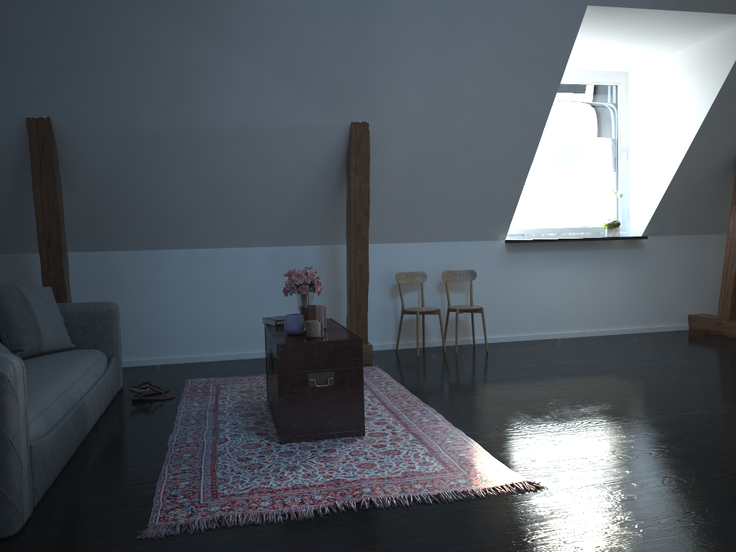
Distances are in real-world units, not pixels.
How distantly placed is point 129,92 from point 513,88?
276 cm

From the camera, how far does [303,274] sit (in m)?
3.68

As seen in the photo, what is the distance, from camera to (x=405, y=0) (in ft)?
13.8

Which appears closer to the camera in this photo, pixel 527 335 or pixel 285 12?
pixel 285 12

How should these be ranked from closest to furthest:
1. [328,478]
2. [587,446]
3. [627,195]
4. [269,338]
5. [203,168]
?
[328,478], [587,446], [269,338], [203,168], [627,195]

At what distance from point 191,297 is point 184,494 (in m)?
3.02

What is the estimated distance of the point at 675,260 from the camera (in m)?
6.35

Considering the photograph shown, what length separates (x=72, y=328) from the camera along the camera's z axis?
13.7 ft

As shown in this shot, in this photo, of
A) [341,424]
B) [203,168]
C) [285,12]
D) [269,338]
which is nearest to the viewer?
[341,424]

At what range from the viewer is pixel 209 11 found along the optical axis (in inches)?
158

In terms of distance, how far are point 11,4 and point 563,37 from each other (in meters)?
3.63

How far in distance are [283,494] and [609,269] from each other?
467 centimetres

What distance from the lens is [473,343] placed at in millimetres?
5791

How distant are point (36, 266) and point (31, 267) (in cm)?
3

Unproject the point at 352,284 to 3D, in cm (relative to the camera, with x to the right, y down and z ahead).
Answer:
(-12, 7, 502)

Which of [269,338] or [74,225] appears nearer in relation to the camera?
[269,338]

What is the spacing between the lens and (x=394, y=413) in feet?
11.7

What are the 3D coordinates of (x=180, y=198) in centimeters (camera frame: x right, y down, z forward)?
(-146, -60, 494)

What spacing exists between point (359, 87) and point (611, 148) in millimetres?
19257

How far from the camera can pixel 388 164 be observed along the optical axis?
16.7 ft

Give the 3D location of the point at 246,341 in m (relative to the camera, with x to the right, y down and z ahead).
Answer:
(-1.04, 0.56, 5.44)

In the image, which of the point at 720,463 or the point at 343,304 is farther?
the point at 343,304

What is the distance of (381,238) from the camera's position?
18.5 ft
